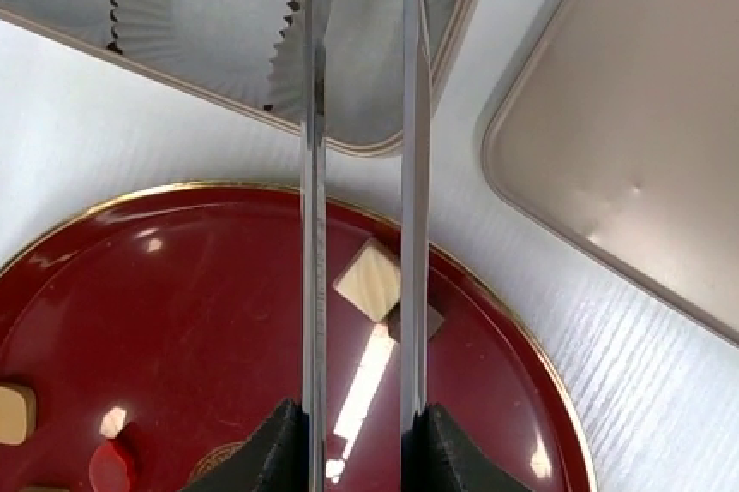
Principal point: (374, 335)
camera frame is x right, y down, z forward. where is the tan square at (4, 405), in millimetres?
-168, 32, 301
